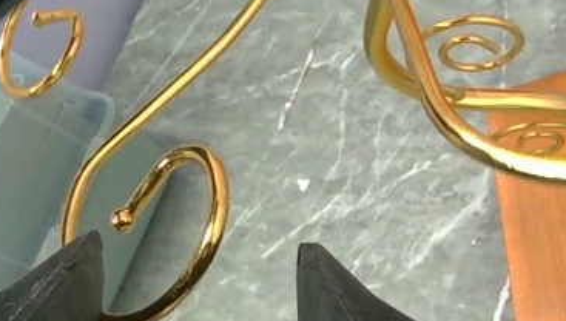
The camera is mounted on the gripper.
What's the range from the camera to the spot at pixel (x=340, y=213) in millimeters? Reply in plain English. The spot at pixel (x=340, y=213) has a depth from the camera of 531 mm.
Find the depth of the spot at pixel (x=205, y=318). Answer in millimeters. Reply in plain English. In camera coordinates, the spot at pixel (x=205, y=318) has a depth of 556 mm.
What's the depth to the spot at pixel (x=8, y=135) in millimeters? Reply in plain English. From the viewpoint of this photo, the spot at pixel (x=8, y=135) is 500 mm away.
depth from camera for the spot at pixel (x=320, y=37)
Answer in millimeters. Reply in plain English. The distance from the camera to the spot at pixel (x=320, y=37) comes out to 624 mm.
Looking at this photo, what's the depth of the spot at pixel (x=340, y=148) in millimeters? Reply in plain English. Measured from the camera, the spot at pixel (x=340, y=148) is 558 mm away.
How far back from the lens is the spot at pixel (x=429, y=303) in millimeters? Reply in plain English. Along the camera's viewing axis, the spot at pixel (x=429, y=303) is 462 mm out.
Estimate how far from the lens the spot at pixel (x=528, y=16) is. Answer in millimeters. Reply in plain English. The camera sees the spot at pixel (x=528, y=16) at a depth of 520 mm.
